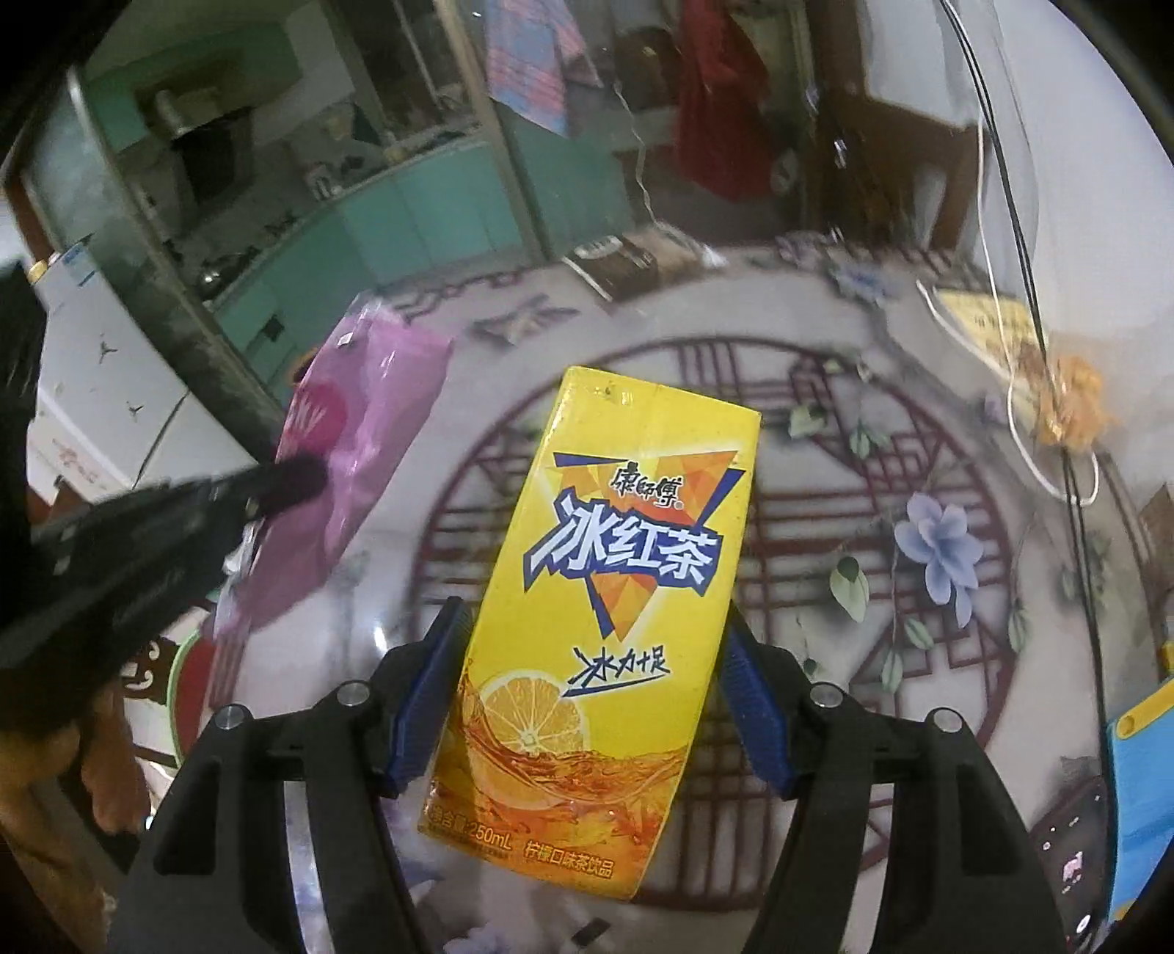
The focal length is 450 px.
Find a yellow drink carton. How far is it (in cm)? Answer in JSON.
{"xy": [593, 647], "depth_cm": 9.6}
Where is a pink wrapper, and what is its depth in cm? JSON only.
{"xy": [365, 398], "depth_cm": 13.9}
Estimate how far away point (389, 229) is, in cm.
214.0
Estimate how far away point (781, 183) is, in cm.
79.5
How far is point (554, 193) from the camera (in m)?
0.892
